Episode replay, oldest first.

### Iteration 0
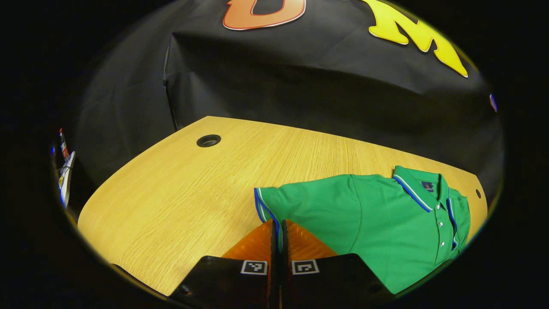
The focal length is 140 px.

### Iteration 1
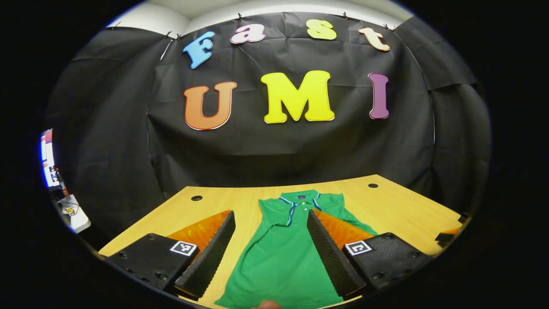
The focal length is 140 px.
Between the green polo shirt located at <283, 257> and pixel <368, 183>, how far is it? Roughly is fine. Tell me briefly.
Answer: 58 cm or so.
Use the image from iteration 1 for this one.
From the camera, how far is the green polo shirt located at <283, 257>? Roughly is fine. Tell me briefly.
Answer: It's about 24 cm away.
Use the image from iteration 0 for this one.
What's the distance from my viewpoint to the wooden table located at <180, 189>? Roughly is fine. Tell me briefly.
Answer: Looks like 16 cm.
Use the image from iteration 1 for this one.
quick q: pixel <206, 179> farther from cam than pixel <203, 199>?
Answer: Yep.
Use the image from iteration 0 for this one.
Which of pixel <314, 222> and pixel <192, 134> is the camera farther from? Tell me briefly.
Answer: Pixel <192, 134> is further away.
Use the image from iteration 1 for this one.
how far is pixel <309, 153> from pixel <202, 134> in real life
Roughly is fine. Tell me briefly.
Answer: That's roughly 56 cm.
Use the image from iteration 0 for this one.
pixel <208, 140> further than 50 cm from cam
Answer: Nope.
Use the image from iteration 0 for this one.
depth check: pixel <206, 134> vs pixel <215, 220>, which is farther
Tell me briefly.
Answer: Pixel <206, 134> is deeper.
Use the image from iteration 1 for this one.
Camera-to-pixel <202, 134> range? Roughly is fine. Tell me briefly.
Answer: Close to 65 cm.
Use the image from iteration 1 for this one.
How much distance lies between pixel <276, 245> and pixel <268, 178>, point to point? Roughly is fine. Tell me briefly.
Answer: They're about 46 cm apart.
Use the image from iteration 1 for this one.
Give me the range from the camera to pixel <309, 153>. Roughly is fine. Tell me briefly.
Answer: Approximately 66 cm.
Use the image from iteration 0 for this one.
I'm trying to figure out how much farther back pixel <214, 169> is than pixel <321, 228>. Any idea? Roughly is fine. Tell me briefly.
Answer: Something like 7 cm.
